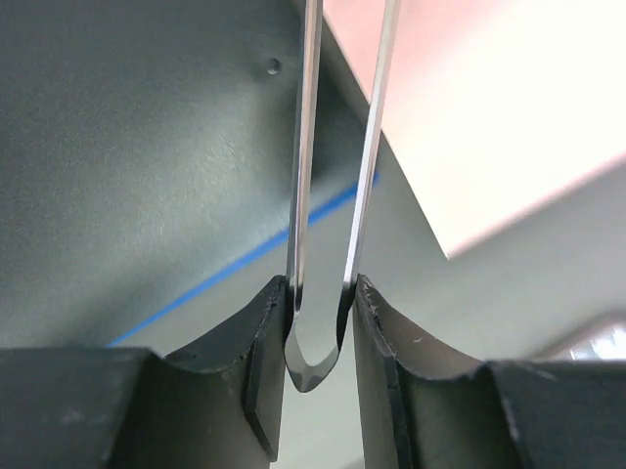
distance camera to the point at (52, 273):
21.8 centimetres
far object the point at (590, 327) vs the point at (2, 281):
The point at (590, 327)
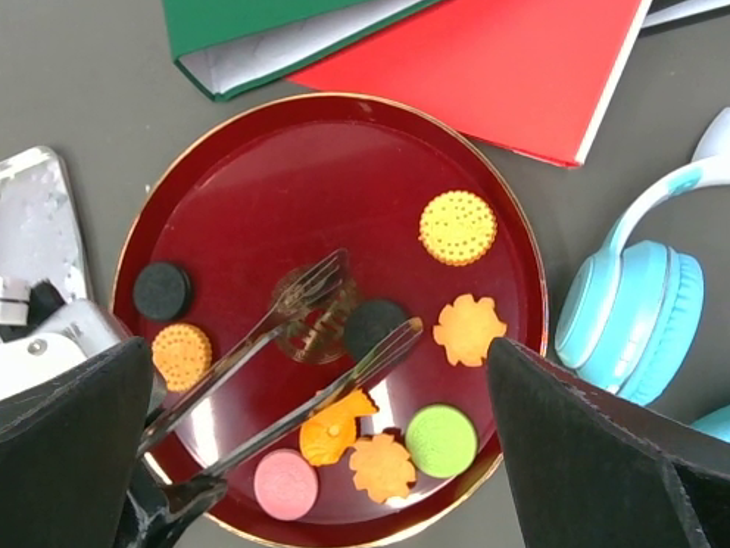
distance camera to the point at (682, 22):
37.4 centimetres
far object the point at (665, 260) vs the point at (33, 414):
The point at (665, 260)
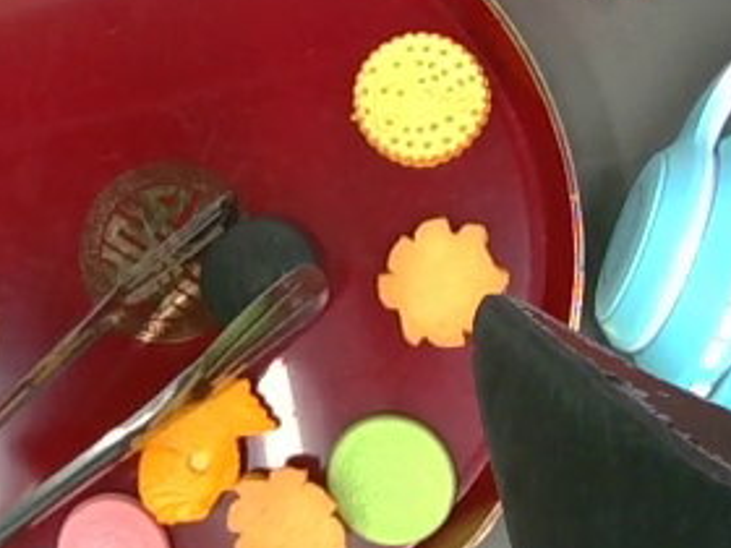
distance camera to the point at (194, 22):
39.2 centimetres
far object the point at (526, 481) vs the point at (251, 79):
The point at (251, 79)
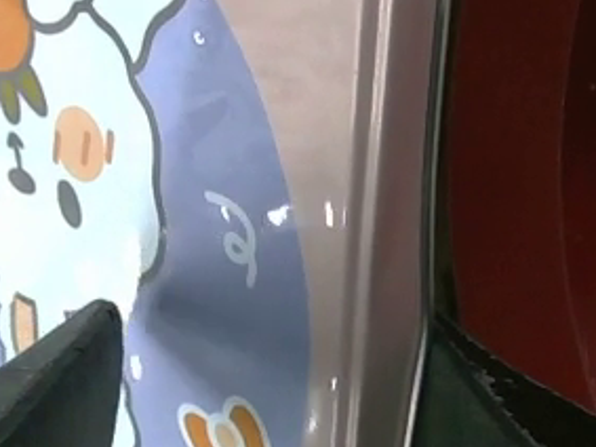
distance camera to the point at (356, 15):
10.2 centimetres
